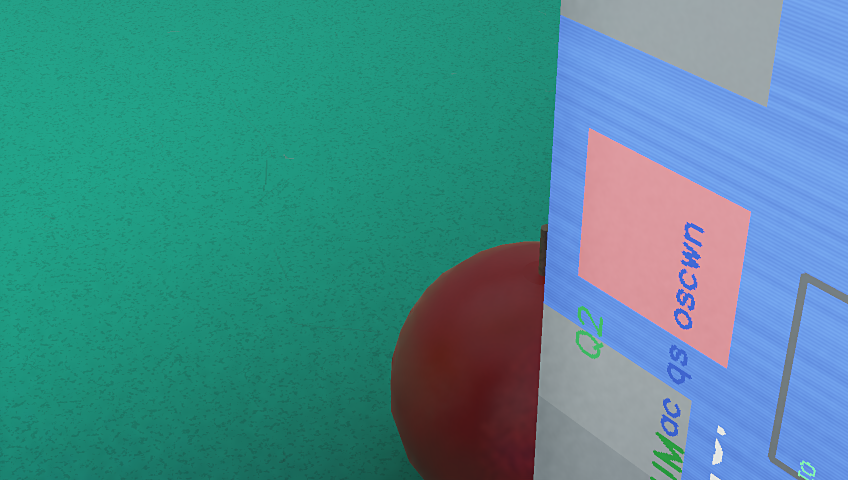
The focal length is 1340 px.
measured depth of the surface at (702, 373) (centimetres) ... 16.3
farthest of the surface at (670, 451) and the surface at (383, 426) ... surface at (383, 426)
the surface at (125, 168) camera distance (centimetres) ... 40.1
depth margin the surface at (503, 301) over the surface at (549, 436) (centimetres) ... 5.6
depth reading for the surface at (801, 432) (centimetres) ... 15.3
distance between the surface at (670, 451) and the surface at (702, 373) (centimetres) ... 1.5
